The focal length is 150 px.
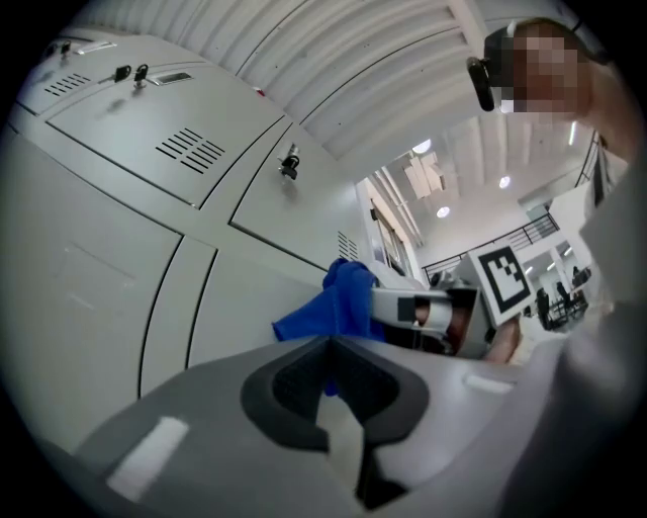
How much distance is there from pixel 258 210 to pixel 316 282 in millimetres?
116

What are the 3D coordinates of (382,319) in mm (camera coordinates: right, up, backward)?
(48, -51, -121)

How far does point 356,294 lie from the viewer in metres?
0.120

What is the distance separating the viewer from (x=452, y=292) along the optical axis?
99mm

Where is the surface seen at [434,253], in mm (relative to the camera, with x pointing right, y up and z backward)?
(4405, 232, -5461)

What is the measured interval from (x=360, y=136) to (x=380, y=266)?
4.087 feet

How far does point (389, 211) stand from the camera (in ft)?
15.001

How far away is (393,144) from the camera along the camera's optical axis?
1.068 m

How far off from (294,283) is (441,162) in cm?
558.1

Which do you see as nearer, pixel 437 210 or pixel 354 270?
pixel 354 270

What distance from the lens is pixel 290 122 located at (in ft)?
1.092

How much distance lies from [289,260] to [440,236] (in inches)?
276.16

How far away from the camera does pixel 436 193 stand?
436.0cm

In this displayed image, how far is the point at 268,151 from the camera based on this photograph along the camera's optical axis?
22.0 centimetres

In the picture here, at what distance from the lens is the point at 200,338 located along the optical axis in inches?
3.36

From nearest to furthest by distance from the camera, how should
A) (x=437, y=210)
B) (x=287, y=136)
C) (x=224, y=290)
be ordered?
1. (x=224, y=290)
2. (x=287, y=136)
3. (x=437, y=210)

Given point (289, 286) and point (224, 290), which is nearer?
point (224, 290)

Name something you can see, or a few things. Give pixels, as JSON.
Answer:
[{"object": "cloth", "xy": [339, 305]}]
